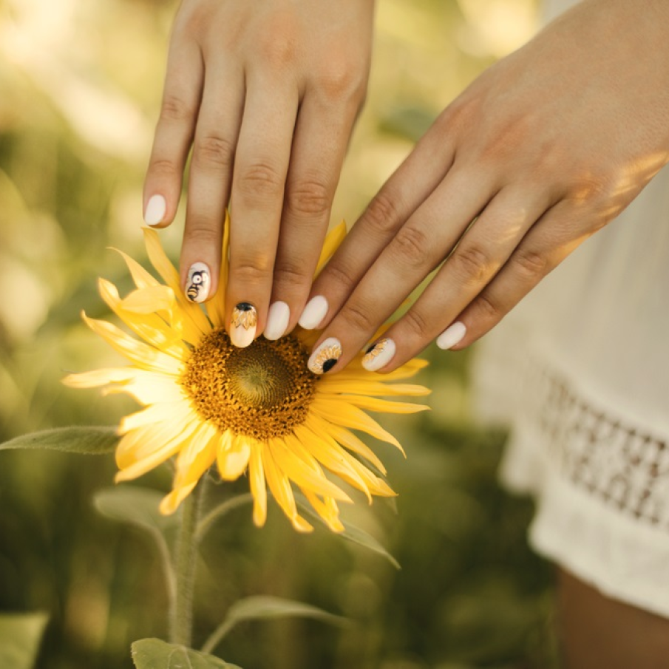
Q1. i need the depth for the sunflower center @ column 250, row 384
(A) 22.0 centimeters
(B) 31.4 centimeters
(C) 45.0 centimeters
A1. (C)

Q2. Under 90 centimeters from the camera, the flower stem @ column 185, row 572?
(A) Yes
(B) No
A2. (A)

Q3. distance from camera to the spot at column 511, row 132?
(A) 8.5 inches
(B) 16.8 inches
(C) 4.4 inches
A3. (B)

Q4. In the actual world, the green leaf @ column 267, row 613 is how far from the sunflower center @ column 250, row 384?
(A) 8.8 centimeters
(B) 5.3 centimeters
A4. (A)

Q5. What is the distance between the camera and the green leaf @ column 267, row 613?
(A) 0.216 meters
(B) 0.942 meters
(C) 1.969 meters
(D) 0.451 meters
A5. (D)

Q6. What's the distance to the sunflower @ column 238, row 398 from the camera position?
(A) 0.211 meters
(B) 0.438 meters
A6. (B)

